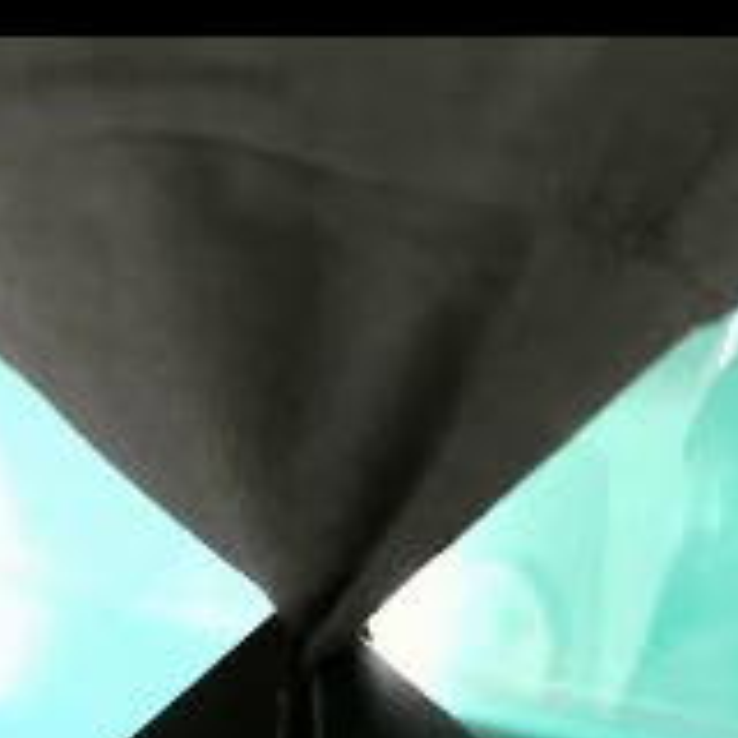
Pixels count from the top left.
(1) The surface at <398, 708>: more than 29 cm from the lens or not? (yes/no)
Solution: no
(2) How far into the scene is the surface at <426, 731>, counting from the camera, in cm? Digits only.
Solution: 12
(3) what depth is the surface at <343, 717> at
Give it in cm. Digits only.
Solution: 12
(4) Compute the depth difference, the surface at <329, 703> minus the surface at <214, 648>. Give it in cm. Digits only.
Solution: -23
